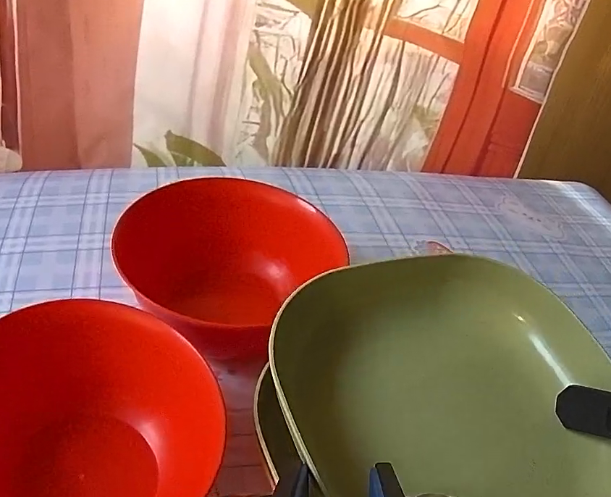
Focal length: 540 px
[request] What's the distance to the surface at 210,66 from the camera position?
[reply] 42.9 centimeters
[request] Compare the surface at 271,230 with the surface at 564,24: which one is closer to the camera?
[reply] the surface at 271,230
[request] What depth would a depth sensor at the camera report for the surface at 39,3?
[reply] 36.1 centimeters
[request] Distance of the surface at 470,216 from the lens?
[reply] 41.7 centimeters
